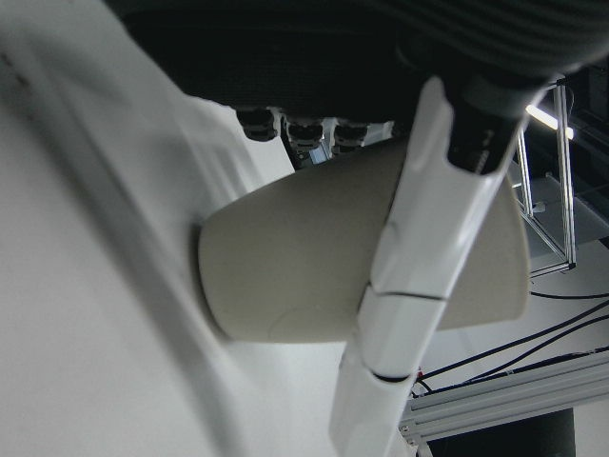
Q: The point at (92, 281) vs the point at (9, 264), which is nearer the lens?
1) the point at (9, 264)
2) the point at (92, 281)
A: 1
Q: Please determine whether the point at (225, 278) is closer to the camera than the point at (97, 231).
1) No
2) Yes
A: 1
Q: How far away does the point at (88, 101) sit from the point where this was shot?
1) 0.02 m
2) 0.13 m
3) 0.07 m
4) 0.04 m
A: 2
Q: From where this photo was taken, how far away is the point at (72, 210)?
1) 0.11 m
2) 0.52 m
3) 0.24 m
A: 1
